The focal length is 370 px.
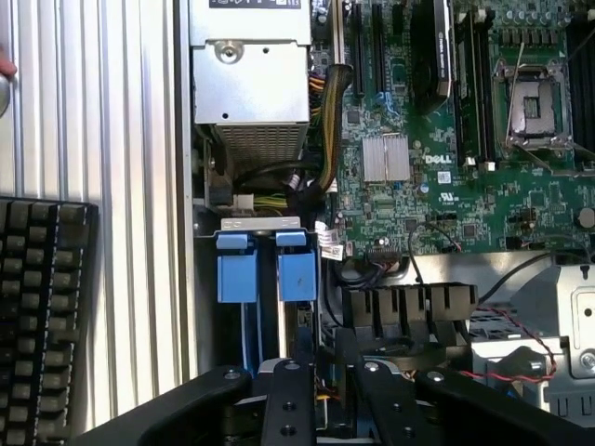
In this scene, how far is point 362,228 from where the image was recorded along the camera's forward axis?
1.150 feet

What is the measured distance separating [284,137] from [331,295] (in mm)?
174

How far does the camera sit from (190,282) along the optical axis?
0.619ft

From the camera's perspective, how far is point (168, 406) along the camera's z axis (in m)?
0.086

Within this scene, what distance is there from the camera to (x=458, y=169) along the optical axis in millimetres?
359

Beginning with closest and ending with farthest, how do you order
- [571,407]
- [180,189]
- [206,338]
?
[180,189]
[206,338]
[571,407]

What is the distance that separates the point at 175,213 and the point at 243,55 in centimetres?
20.4

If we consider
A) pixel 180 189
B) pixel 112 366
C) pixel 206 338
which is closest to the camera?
pixel 180 189

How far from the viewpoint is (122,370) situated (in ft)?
1.159

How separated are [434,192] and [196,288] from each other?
0.847 feet

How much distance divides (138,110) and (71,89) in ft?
0.224

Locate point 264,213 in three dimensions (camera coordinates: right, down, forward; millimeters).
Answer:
(-25, -11, 279)

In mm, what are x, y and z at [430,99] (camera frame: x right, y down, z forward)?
(112, -107, 304)

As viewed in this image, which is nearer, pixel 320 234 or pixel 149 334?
pixel 320 234

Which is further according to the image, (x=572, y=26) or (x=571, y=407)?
(x=572, y=26)

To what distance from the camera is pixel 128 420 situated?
0.081 meters

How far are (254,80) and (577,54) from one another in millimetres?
367

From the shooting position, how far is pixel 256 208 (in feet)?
0.885

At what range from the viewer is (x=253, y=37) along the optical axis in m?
0.199

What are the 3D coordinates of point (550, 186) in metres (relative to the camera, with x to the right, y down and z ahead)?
(0.257, -0.041, 0.366)

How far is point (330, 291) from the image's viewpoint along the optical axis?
0.348 metres

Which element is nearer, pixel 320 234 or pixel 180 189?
pixel 180 189

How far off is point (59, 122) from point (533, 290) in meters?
0.462
